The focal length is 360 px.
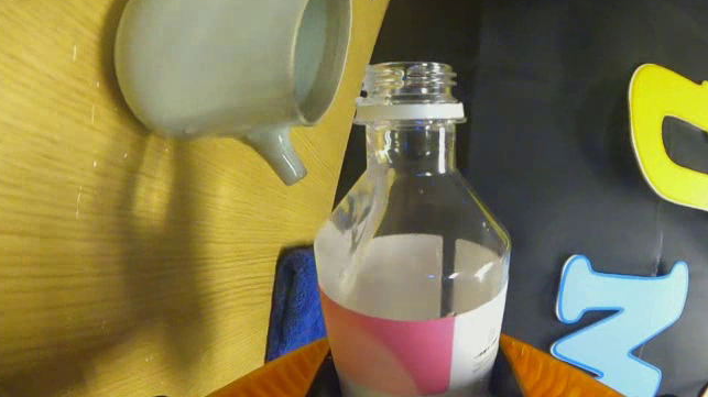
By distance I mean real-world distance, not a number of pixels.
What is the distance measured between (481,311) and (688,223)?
0.630m

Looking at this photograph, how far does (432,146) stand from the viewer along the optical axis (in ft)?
0.283

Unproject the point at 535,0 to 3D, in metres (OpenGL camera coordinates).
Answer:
(0.286, 0.376, -0.430)

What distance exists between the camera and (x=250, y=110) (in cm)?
9.4

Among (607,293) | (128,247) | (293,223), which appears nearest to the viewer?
(128,247)

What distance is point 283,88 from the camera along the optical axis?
85 mm

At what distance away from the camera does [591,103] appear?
432 millimetres

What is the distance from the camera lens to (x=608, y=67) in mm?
425

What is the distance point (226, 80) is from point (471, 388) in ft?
0.410

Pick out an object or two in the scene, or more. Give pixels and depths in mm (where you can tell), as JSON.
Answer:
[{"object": "water bottle", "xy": [413, 298]}, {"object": "open teapot", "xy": [232, 67], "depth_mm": 83}]

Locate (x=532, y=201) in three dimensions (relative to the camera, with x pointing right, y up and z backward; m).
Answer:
(0.247, -0.007, -0.440)

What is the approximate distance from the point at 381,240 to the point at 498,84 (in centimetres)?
47.3

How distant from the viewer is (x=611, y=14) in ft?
1.324

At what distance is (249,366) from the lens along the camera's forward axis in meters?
0.279

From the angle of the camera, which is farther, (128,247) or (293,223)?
(293,223)

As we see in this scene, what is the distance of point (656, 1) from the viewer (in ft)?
1.188

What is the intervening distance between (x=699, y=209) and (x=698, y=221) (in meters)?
0.026

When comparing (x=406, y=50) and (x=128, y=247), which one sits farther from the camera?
(x=406, y=50)
